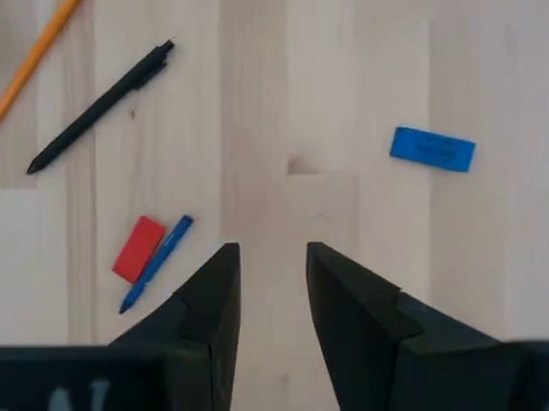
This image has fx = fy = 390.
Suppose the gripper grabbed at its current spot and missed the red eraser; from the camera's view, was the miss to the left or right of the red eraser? right
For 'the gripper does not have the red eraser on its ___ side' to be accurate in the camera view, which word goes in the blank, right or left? right
